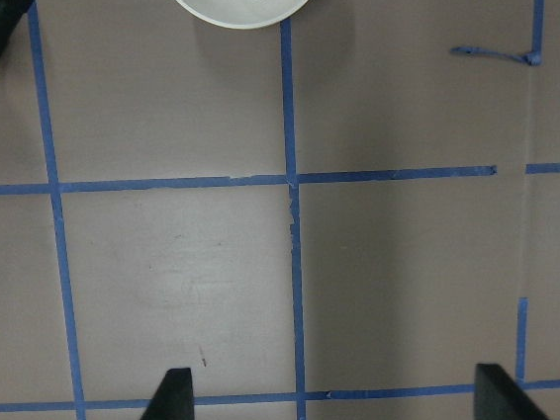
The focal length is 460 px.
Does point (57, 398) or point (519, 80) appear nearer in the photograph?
point (519, 80)

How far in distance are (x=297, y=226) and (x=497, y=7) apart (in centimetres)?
29.0

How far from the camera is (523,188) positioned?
464mm

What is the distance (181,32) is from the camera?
1.467 feet

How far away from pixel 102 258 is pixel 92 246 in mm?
16

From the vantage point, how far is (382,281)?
48.2cm

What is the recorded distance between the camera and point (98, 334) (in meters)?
0.50

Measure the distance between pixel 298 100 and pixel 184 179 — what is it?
14.0 cm

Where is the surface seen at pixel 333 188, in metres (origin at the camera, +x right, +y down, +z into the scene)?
(0.055, -0.022, 0.468)

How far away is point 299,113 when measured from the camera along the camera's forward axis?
45.7cm

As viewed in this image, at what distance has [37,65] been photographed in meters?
0.45

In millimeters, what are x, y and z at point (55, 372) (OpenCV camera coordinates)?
(-243, 176, 504)

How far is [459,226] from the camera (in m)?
0.47

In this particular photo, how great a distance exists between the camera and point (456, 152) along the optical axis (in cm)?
46.0

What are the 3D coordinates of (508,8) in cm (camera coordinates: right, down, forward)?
(22.1, -19.6, 43.8)

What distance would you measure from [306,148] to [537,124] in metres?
0.23

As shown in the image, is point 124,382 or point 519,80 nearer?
point 519,80

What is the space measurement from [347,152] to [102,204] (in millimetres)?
255

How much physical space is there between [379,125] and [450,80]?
0.269 feet

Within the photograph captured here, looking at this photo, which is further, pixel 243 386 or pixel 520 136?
pixel 243 386

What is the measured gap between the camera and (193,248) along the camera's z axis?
0.48m
